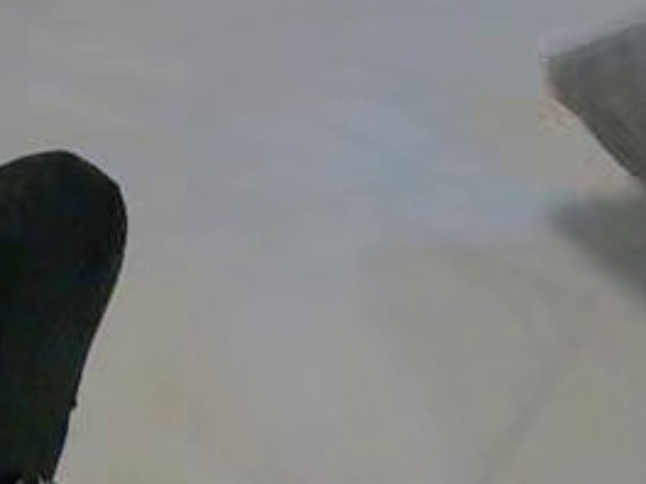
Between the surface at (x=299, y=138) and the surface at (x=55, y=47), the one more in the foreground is the surface at (x=299, y=138).
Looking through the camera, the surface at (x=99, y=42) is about 50.2 cm away.
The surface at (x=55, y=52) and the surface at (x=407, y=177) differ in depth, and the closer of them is the surface at (x=407, y=177).
